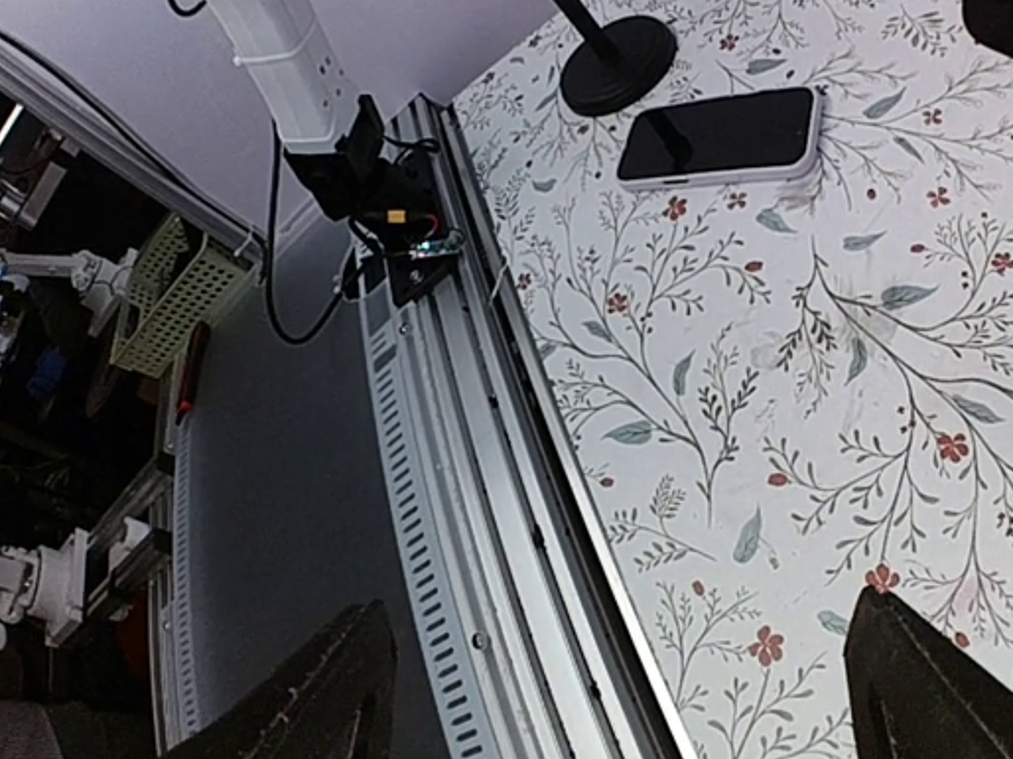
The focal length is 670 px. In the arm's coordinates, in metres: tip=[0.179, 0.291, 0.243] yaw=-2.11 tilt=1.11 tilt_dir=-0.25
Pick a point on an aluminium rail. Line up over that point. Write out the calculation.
Aluminium rail: pixel (472, 420)
Going straight down, the gripper lands at: (879, 654)
Offset right in the image ≈ -0.253 m
Offset up in the image ≈ 0.182 m
Image right, in the arm's axes = (cos(yaw), sin(yaw)) = (cos(-2.11), sin(-2.11)) = (-0.513, -0.858)
Image up, in the arm's axes = (-sin(yaw), cos(yaw)) = (0.858, -0.513)
Move = offset right × image right + offset up × image up = -0.253 × (-0.513, -0.858) + 0.182 × (0.858, -0.513) = (0.286, 0.124) m
Goal = tip + move = (0.179, 0.291) + (0.286, 0.124) = (0.465, 0.415) m
Length of the move = √(0.286² + 0.124²) = 0.312 m
Lined up already (within 0.02 m)? 0.312 ≥ 0.02, so no
